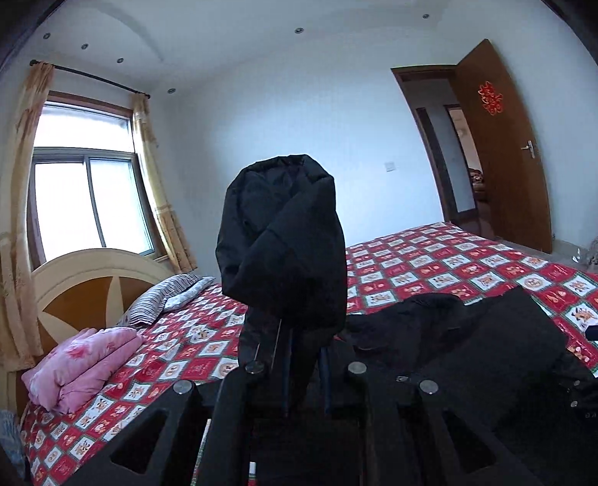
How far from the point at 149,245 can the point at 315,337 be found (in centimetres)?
188.4

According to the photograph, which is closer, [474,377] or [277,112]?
[474,377]

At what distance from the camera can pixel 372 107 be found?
1.77 metres

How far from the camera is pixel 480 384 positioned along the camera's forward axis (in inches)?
6.65

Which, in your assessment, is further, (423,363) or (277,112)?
(277,112)

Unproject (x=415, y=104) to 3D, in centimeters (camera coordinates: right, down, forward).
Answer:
(178.5, -220.8, 290.0)

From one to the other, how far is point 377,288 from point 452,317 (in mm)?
300

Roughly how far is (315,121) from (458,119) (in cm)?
275.6

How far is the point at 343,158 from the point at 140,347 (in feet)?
6.27

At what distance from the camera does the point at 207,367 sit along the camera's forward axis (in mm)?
445

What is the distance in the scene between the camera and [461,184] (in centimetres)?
301.3

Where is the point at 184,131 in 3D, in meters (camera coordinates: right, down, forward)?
(-1.165, -1.155, 2.023)

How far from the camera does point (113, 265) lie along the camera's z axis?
1.04m

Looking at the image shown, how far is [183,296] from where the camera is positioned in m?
1.09

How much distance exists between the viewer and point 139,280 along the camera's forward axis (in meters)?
1.21

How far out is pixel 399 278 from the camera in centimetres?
60.5

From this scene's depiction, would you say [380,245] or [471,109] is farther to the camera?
[471,109]

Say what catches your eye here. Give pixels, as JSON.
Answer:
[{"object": "headboard", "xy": [81, 284]}, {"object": "window", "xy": [85, 195]}, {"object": "folded pink blanket", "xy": [81, 364]}]
